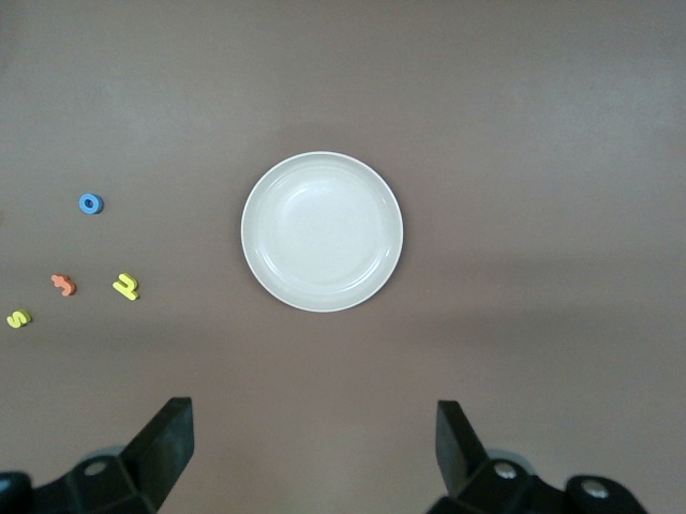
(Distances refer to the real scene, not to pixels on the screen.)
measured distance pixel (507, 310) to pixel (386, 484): 313 mm
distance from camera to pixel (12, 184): 524 mm
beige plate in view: Yes
